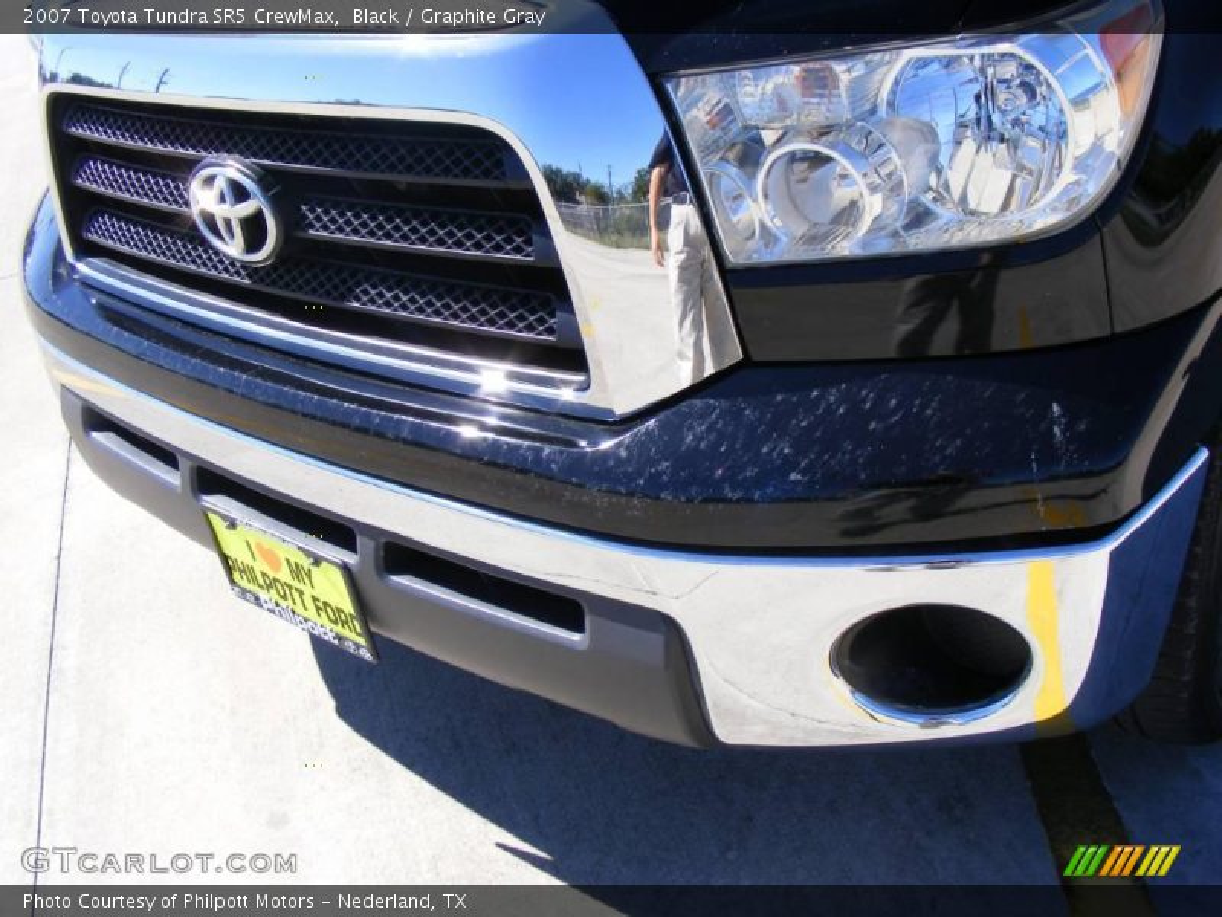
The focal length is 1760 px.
- Length of the straight line joining the license plate at x=292, y=584 and the front bumper at x=677, y=601?
- 0.77 meters
- Let me know the depth of the front bumper at x=677, y=601.
- 2.29 meters
- What depth would a depth sensor at the camera report for the mesh grille insert?
- 2.53 meters
